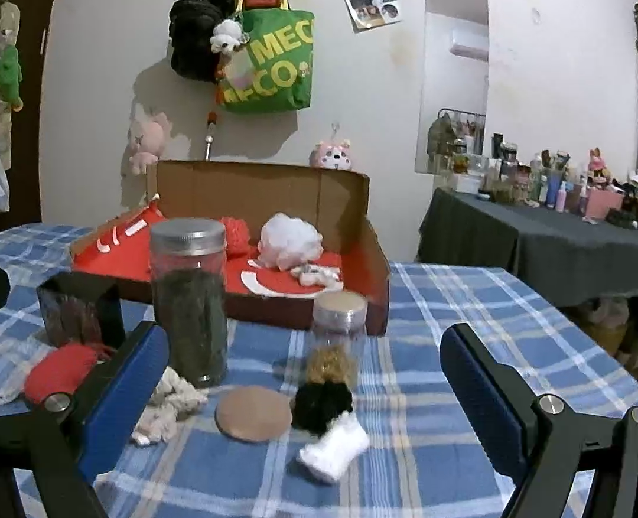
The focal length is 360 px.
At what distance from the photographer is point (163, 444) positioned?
0.667 ft

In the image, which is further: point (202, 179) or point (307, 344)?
point (202, 179)

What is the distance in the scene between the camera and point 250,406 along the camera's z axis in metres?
0.244

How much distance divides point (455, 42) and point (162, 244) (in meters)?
1.476

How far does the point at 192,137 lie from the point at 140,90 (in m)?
0.327

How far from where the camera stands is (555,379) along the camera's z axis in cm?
28.8

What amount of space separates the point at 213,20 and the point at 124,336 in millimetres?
1146

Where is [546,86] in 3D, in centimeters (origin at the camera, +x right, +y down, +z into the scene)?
(103.1, -73.7, 126.5)

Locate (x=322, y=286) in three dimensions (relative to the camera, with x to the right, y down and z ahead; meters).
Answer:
(0.004, 0.036, 0.478)

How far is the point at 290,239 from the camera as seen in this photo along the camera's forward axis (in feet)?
1.669

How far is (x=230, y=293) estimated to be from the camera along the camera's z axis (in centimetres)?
34.6

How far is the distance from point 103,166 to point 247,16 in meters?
0.905

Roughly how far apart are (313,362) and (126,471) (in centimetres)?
16.2

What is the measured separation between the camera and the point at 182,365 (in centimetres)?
25.6

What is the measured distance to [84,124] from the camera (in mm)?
1318

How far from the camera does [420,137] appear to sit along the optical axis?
1.354 m

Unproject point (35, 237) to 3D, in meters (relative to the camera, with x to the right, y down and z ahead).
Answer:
(-0.519, -0.027, 0.523)

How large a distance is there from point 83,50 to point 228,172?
1.368m

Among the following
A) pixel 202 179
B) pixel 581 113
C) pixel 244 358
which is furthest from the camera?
pixel 581 113

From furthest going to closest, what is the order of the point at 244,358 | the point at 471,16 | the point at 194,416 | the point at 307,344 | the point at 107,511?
the point at 471,16, the point at 307,344, the point at 244,358, the point at 194,416, the point at 107,511

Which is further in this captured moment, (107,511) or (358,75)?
(358,75)

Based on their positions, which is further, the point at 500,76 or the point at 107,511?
the point at 500,76

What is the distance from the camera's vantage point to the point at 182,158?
137.5 centimetres
